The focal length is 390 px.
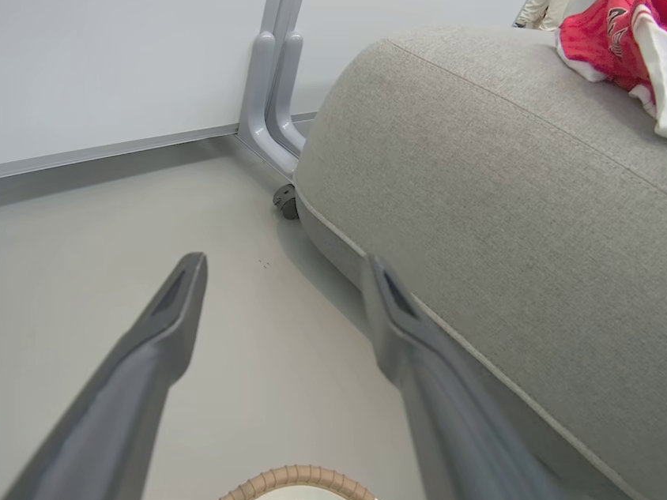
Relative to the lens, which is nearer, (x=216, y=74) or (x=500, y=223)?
(x=500, y=223)

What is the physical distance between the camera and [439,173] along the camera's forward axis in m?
0.387

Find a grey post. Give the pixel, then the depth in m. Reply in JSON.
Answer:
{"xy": [273, 91], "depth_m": 0.686}

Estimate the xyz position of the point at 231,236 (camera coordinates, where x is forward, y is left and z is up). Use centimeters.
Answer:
(57.8, 15.7, 2.1)

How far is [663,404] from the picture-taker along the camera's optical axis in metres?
0.337

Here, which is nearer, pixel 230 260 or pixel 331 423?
pixel 331 423

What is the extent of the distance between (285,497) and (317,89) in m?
0.729

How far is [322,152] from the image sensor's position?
475 millimetres

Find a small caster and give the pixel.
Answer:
(287, 201)

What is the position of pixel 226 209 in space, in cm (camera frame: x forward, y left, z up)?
(61.8, 17.6, 6.7)

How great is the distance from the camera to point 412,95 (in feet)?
1.294

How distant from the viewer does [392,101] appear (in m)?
0.404

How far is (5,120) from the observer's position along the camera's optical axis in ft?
1.263

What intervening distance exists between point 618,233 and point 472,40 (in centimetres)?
23.6

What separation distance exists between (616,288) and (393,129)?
234 millimetres

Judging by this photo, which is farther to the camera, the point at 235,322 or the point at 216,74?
the point at 216,74

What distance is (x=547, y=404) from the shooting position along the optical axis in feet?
1.307

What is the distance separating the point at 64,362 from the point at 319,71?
664mm

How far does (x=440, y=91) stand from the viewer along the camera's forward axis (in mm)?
384
